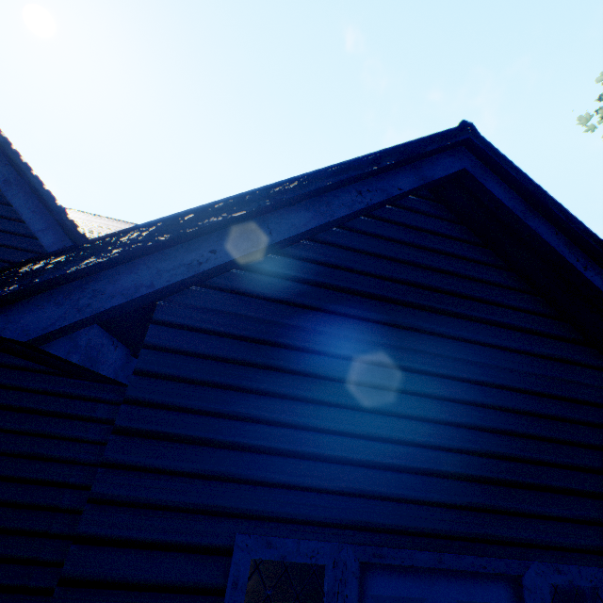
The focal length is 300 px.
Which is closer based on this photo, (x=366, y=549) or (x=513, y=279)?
(x=366, y=549)

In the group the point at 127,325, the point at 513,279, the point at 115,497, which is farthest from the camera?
the point at 513,279

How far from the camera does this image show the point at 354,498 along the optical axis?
1.84 meters

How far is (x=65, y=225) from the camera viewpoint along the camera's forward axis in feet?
9.09

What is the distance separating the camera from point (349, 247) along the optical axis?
2.55 metres

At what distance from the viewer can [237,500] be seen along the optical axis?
1713 mm

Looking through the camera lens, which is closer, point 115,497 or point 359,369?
point 115,497

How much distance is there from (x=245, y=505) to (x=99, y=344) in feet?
4.52

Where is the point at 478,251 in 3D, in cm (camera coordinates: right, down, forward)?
(168, -48, 286)

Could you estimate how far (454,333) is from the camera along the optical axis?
2455 mm

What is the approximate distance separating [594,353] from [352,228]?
243 centimetres

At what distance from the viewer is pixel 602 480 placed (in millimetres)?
2248

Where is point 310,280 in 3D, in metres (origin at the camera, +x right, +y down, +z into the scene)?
(0.07, -0.17, 2.35)

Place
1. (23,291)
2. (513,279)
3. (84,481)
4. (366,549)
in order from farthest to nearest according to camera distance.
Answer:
(513,279) > (84,481) > (366,549) > (23,291)

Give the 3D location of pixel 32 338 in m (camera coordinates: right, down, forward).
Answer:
(-1.19, 0.17, 1.34)

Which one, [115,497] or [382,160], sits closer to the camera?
[115,497]

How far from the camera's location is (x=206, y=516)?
1655 millimetres

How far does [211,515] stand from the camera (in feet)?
5.45

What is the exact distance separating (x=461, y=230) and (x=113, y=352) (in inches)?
126

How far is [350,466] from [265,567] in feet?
23.4

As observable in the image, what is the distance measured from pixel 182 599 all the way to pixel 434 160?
3.23 m

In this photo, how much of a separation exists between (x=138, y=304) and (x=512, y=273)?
312 cm

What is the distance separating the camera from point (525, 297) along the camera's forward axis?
277cm
